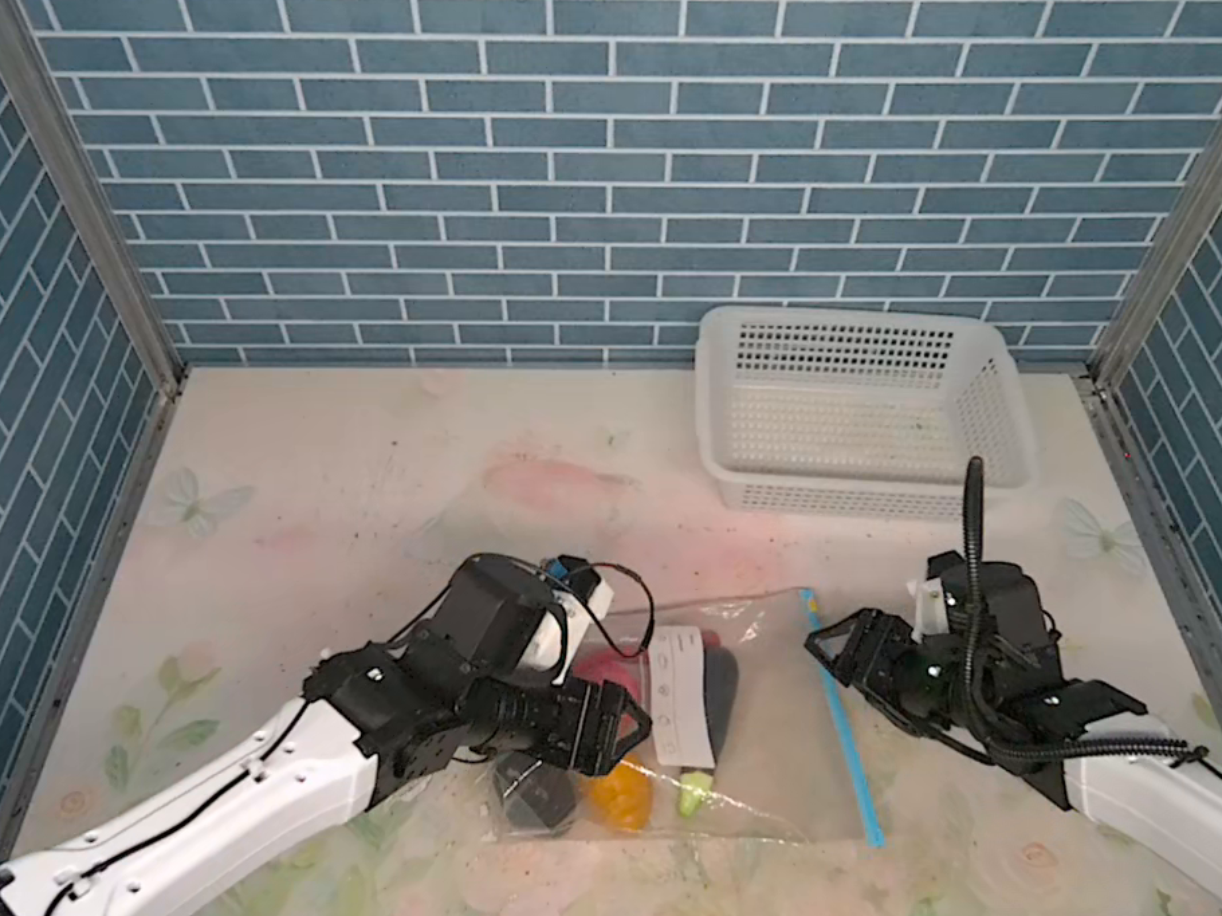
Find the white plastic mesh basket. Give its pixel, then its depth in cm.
(835, 412), 118.9 cm
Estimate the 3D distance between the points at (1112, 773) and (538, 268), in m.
0.797
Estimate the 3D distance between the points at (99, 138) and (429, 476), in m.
0.488
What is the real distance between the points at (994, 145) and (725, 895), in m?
0.786
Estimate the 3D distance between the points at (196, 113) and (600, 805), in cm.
77.6
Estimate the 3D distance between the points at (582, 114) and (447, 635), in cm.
59.9
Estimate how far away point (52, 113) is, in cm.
97.7
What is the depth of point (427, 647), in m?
0.626
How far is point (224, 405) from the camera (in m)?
1.208
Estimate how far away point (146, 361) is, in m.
1.226
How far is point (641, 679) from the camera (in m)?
0.871
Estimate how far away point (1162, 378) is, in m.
1.181
